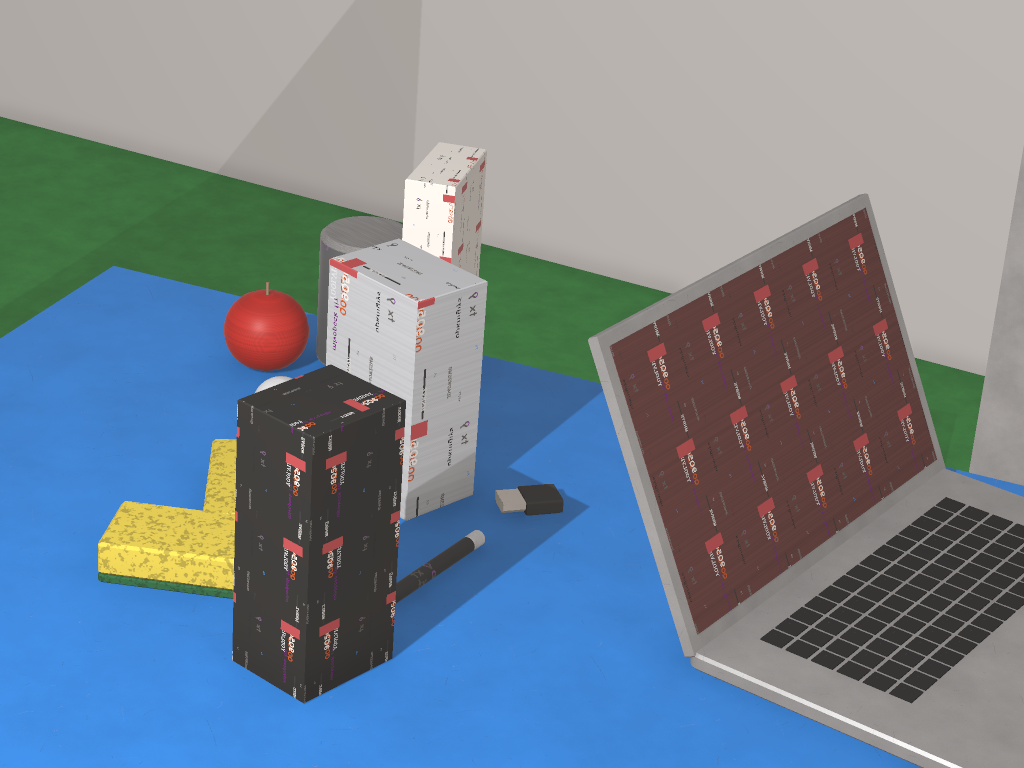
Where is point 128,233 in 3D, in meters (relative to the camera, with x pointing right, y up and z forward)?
(-0.703, 0.276, 4.470)

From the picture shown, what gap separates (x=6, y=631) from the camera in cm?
155.7

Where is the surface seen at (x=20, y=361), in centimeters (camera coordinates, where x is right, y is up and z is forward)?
(-38.5, 1.8, 191.0)

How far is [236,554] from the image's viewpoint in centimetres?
150.8

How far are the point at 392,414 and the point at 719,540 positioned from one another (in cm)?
25.9

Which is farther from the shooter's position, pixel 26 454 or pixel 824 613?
pixel 26 454

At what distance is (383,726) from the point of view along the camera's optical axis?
1.489 meters

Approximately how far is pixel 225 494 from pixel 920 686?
493mm

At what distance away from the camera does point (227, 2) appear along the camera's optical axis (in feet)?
15.126

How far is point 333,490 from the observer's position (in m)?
1.455

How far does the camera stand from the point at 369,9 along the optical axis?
446.9cm

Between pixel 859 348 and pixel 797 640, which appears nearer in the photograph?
pixel 797 640

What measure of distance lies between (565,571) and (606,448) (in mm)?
191

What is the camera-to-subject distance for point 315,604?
1479mm

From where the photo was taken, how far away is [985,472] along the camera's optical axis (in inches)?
120.04

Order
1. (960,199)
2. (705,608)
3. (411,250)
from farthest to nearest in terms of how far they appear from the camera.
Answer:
(960,199)
(411,250)
(705,608)

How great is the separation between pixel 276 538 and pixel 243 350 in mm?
441

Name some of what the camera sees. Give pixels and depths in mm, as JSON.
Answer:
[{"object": "box", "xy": [415, 356], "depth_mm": 1665}, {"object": "marker", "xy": [438, 564], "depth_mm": 1650}]
